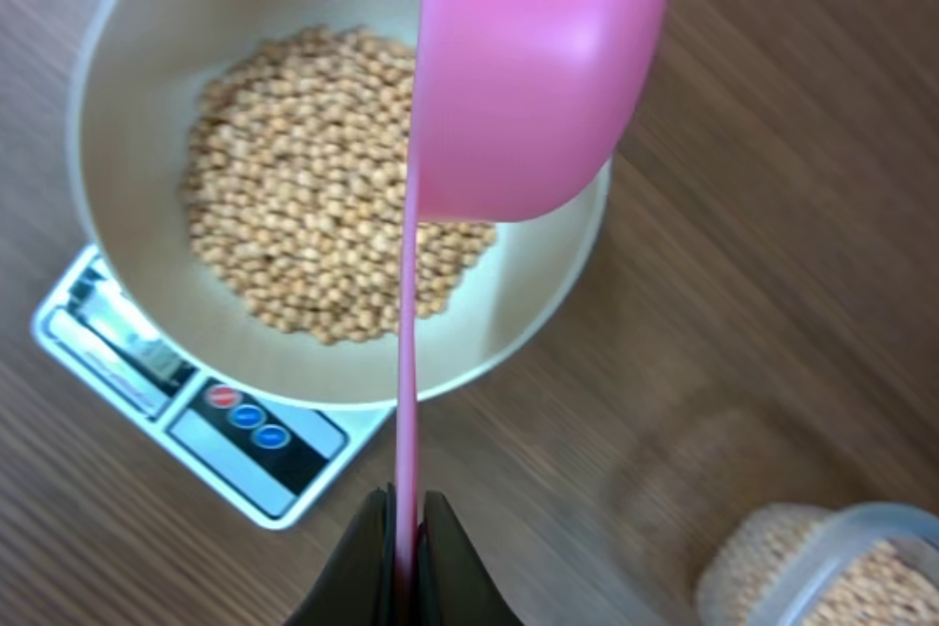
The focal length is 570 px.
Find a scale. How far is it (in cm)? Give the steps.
Position in the image: (266, 449)
Edge pixels: (69, 267), (336, 476)
Span in pixels = sqrt((336 - 69)^2 + (476 - 267)^2) = 339 px
Actual span ≈ 15.3 cm
Distance from the camera = focal length * actual span / span in pixels = 570 * 15.3 / 339 = 25.7 cm
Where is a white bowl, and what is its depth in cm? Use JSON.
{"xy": [162, 44], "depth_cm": 19.1}
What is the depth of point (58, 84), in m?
0.267
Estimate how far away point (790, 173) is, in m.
0.292
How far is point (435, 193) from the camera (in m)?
0.117
